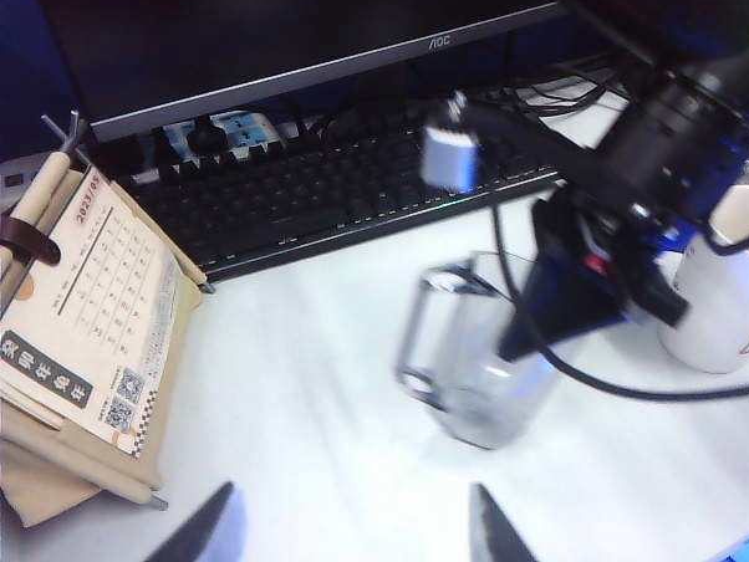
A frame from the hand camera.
**Where should a robot be, left or right of the white ceramic cup, to push it away from the side edge of the picture it's nearest?**
right

**Quick one: tapping the beige desk calendar to move it farther from the white ceramic cup. right or left side, as seen in the image?**
right

**If an object at the centre and the beige desk calendar were listed from right to left, would the beige desk calendar be listed before or after the centre object?**
after

